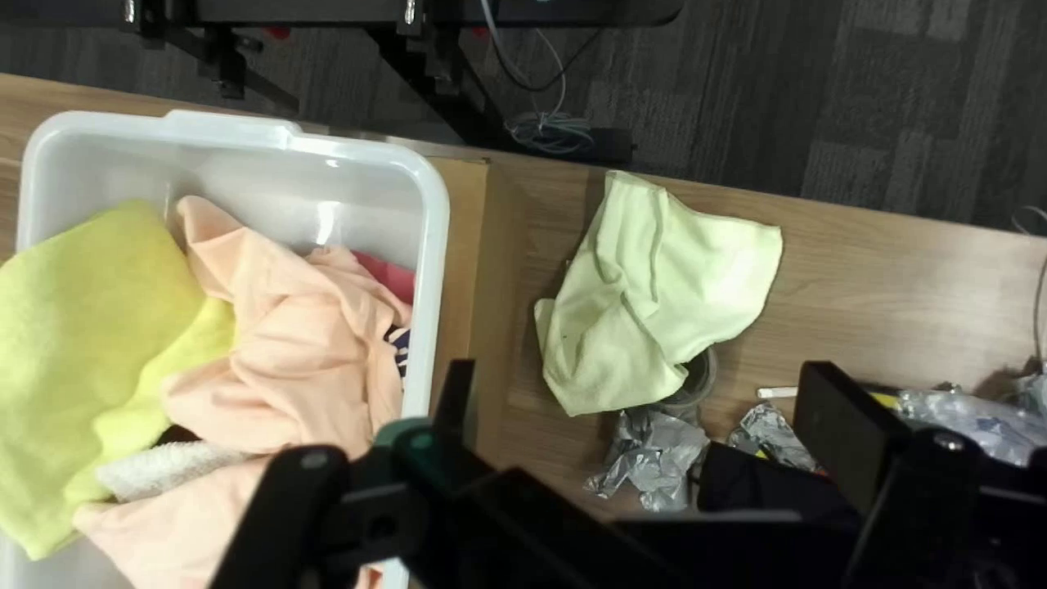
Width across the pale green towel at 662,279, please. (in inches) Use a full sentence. From the image, the width of the pale green towel at 662,279 is estimated at 7.0 in.
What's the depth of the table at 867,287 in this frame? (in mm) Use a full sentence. The distance between the lens and the table at 867,287 is 651 mm.
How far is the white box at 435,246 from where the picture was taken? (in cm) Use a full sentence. The white box at 435,246 appears at a camera distance of 33.7 cm.
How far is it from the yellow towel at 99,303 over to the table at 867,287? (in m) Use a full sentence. As the crow flies, the yellow towel at 99,303 to the table at 867,287 is 0.697 m.
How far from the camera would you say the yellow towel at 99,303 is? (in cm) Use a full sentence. The depth of the yellow towel at 99,303 is 38.7 cm.
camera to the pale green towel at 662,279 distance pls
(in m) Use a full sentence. The pale green towel at 662,279 appears at a camera distance of 0.670 m.
